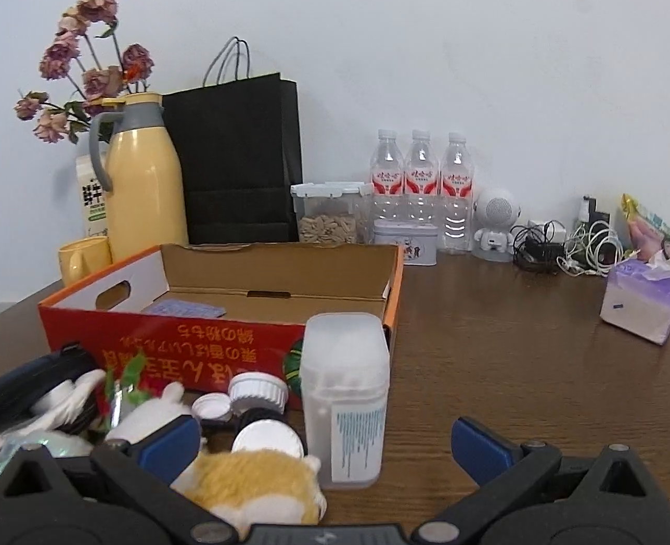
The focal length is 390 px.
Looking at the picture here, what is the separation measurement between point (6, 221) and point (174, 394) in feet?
3.925

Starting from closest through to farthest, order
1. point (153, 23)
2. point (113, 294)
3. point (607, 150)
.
point (113, 294), point (607, 150), point (153, 23)

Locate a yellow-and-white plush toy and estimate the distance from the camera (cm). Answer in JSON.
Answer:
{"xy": [255, 482], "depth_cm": 13.8}

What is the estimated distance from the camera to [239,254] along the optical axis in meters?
0.480

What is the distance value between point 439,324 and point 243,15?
0.707 meters

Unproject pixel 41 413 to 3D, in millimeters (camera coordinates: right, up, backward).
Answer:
(-197, -86, -190)

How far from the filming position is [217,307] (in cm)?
43.8

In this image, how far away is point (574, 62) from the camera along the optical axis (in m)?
0.577

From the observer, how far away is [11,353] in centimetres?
34.2

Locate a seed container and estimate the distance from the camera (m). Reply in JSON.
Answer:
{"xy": [329, 211], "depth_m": 0.621}

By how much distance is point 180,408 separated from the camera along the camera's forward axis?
0.645ft

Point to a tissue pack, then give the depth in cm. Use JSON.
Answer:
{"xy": [641, 300], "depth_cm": 35.3}

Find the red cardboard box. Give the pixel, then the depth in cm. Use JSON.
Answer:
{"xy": [221, 346], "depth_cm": 25.4}

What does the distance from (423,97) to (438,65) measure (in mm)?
73

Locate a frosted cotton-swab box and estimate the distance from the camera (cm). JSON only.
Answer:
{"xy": [345, 398], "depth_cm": 17.3}

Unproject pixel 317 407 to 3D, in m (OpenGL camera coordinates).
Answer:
(-0.009, -0.065, -0.179)

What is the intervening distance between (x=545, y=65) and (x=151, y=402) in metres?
0.811

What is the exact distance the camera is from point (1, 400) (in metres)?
0.162

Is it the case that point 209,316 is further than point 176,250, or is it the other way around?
point 176,250

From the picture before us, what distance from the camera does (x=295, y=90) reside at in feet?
2.155

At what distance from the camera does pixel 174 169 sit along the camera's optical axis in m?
0.578

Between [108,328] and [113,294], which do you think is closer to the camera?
[108,328]
